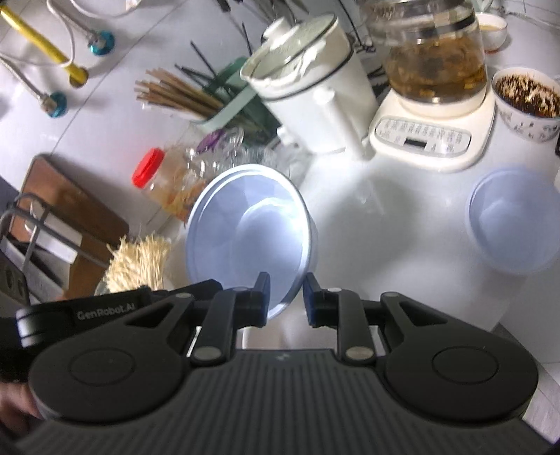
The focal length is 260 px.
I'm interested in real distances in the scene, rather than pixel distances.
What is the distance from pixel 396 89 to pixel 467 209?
0.197m

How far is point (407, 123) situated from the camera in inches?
12.44

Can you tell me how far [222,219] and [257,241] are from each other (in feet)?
0.106

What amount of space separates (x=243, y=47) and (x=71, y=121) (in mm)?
409

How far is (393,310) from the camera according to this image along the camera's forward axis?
7.5 centimetres

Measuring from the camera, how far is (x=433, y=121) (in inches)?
11.43

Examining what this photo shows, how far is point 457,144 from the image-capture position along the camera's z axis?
0.839ft

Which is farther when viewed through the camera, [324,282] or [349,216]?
[349,216]

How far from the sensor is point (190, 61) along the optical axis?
0.450m

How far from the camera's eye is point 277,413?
38 millimetres

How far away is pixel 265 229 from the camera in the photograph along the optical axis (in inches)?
7.60

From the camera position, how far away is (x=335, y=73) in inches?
11.93

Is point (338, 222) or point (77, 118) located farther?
point (77, 118)

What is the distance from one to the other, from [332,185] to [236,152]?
0.493ft

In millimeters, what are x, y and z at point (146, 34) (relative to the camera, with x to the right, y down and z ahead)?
(-278, -370, 372)

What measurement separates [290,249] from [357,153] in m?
0.224

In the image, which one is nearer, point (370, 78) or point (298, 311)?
point (298, 311)

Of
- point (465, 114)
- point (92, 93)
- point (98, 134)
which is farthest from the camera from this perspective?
point (98, 134)

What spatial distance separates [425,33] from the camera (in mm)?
197

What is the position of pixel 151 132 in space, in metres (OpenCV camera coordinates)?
(-0.287, -0.183, 0.488)

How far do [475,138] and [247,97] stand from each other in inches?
15.00

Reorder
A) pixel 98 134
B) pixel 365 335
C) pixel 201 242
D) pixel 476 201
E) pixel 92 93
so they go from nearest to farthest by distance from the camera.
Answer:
pixel 365 335 → pixel 201 242 → pixel 476 201 → pixel 92 93 → pixel 98 134

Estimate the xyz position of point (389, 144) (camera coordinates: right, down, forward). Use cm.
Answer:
(14.0, -9.6, 31.7)
